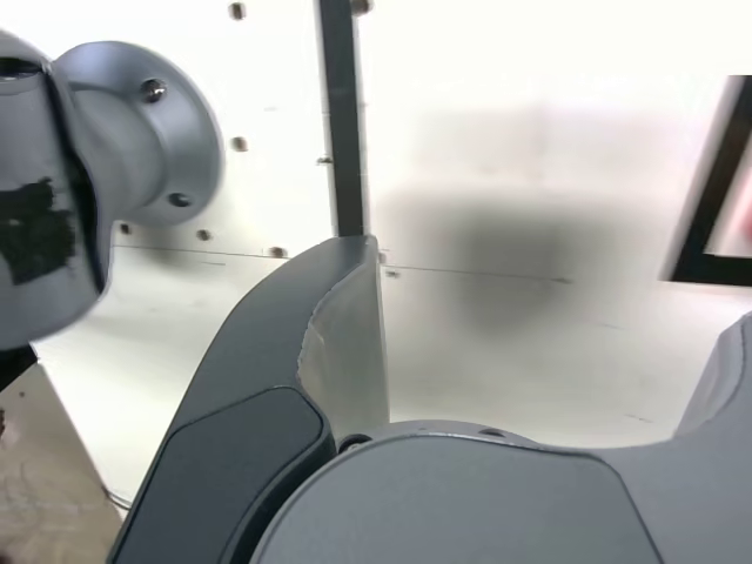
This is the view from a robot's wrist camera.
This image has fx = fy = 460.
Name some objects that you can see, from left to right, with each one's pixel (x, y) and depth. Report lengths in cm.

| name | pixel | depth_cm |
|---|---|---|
| black strip | [81, 189] | 20.0 |
| black strip | [336, 29] | 22.2 |
| black strip | [693, 264] | 24.9 |

